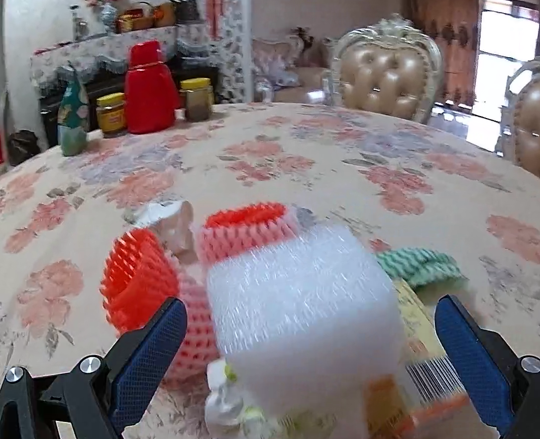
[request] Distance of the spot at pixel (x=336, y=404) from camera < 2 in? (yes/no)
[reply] no
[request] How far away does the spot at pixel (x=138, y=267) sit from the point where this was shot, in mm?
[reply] Estimated at 162 mm.
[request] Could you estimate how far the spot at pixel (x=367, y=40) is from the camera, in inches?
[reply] Depth: 46.2 in.
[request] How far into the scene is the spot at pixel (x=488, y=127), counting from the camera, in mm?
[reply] Depth: 3627 mm.
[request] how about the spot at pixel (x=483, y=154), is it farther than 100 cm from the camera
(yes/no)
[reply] no
